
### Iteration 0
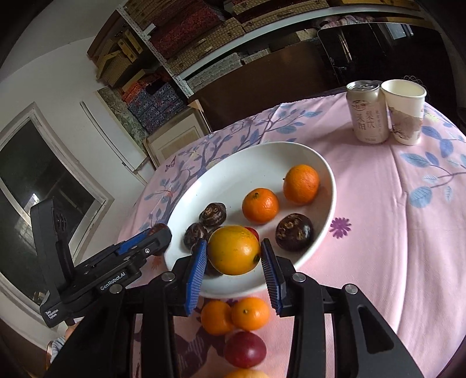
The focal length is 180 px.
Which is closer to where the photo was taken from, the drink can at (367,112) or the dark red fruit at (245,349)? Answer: The dark red fruit.
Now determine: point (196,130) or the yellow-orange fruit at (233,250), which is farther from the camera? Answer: Point (196,130).
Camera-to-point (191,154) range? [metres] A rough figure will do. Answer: 0.55 metres.

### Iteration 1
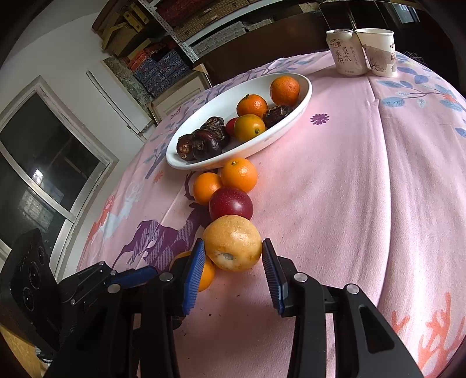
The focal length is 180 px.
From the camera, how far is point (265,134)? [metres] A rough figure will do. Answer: 0.17 metres.
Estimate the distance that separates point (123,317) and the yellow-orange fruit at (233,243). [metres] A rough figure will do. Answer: 0.08 metres.
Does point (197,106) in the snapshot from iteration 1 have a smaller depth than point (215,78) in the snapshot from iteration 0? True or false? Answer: True.

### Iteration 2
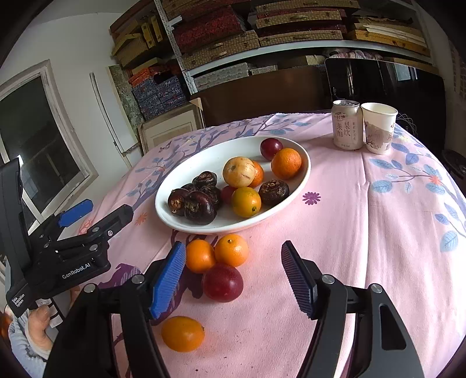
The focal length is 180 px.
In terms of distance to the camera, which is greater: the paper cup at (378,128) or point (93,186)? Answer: Point (93,186).
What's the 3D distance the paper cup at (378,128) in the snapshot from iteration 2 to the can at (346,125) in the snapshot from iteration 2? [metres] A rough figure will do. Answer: 0.06 metres.
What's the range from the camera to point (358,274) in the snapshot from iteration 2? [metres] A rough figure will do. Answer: 0.13 metres.
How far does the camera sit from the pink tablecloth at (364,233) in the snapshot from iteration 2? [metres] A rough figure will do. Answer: 0.16 metres.
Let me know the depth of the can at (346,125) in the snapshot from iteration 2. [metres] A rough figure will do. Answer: 0.26 metres.
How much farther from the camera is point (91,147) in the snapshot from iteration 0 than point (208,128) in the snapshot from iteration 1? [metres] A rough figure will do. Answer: 0.79 metres.
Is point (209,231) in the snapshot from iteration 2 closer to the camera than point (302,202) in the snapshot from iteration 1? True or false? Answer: False.
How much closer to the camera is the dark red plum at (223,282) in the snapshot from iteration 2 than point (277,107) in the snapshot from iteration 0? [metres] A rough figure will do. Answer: 0.31 metres.
